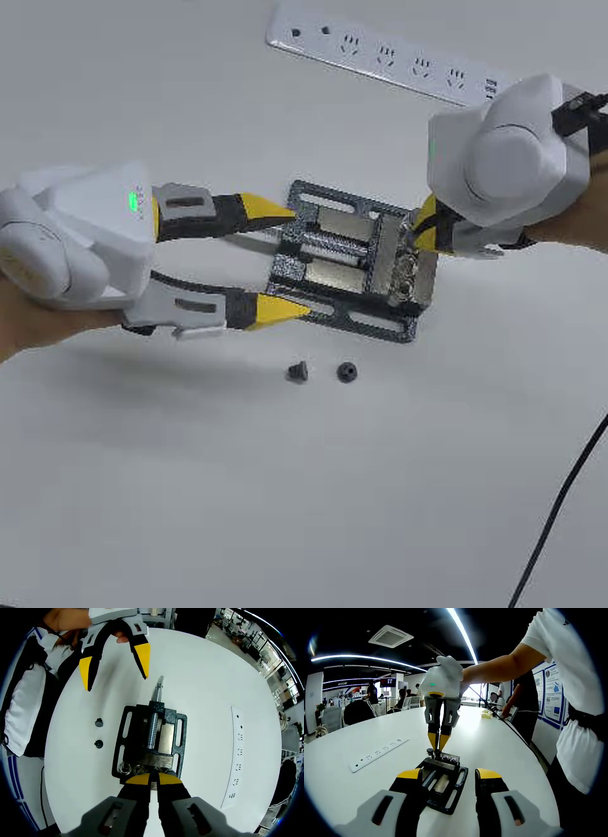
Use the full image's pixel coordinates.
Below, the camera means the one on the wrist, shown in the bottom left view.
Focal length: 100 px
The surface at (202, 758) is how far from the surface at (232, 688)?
Approximately 26.6 centimeters.
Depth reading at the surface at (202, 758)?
The surface at (202, 758) sits about 19.2 centimeters away.
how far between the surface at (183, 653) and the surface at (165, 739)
Around 30.6 centimeters.
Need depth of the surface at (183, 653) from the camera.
Roughly 27.9 centimeters.
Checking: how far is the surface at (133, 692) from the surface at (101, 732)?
12.0 centimeters or so.
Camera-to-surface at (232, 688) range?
Roughly 24.9 centimeters from the viewpoint.
